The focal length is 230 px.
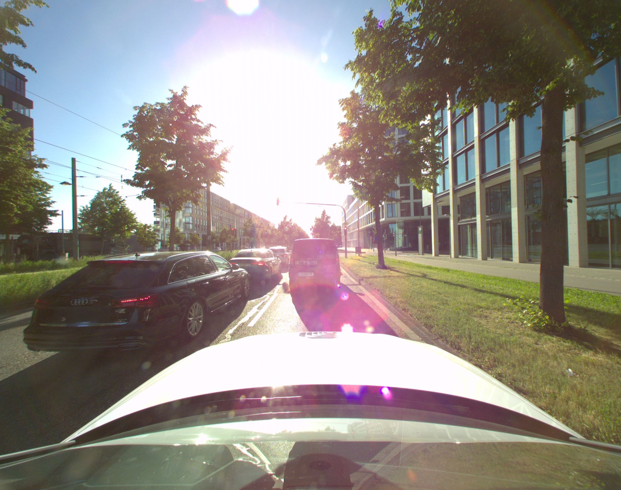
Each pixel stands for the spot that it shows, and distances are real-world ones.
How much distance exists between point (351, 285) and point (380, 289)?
186cm

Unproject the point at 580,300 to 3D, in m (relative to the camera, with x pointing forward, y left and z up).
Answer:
(5.69, -6.50, -1.37)

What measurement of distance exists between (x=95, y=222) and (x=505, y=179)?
160 feet

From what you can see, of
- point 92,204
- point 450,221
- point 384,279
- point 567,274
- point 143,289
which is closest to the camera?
point 143,289

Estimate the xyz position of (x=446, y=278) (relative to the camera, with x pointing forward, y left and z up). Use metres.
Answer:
(9.19, -5.21, -1.35)

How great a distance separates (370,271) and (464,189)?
1790cm

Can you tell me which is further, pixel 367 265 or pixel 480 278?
pixel 367 265

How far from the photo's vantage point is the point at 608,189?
13072 mm

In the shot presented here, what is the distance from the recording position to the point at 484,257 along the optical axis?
2036 centimetres

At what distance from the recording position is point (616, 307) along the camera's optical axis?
16.7 feet

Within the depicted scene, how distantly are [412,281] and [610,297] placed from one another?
481 cm

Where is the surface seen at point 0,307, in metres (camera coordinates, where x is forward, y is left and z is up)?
(5.48, 7.40, -1.48)

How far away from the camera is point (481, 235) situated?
805 inches

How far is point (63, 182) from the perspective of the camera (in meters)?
19.1

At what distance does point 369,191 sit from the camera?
13.3m

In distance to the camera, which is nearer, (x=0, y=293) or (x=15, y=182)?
(x=0, y=293)

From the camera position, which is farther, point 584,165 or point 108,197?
point 108,197

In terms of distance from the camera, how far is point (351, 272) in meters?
12.1

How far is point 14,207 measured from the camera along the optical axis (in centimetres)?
1400

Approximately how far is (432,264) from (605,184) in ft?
33.1

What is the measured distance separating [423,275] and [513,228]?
12.0 m

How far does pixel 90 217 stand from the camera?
3248 centimetres

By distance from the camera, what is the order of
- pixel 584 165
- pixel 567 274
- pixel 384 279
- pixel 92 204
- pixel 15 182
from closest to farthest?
pixel 384 279
pixel 567 274
pixel 584 165
pixel 15 182
pixel 92 204
